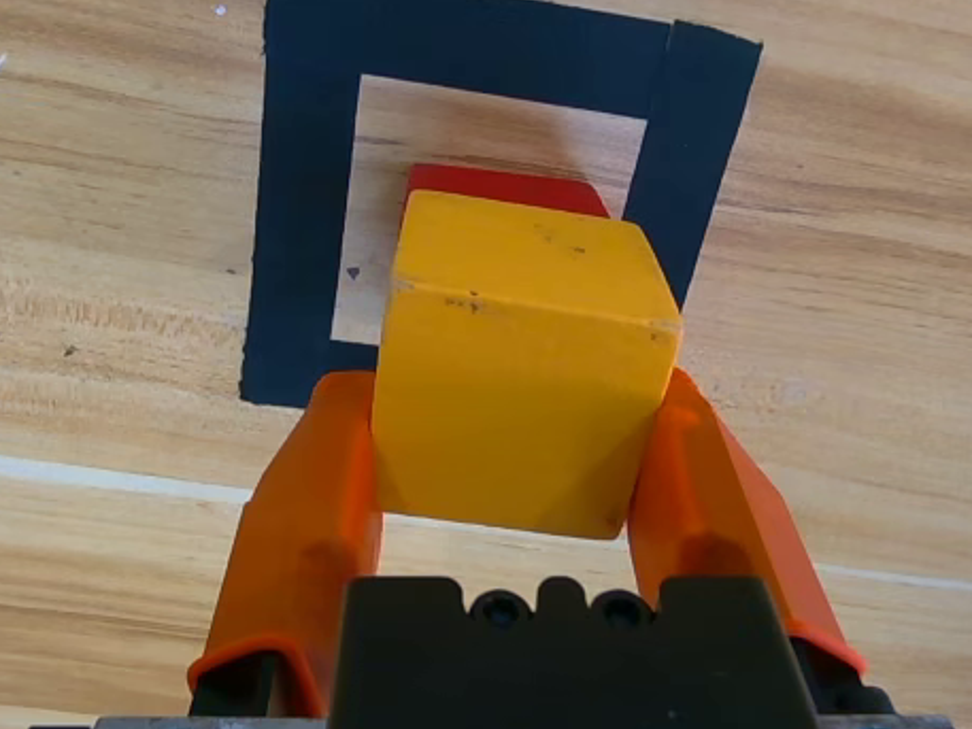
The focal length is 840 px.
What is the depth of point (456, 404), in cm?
11.9
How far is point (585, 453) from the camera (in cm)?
12.1
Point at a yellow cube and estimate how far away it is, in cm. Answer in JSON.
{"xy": [534, 330], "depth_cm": 11.4}
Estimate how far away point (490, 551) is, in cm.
22.9
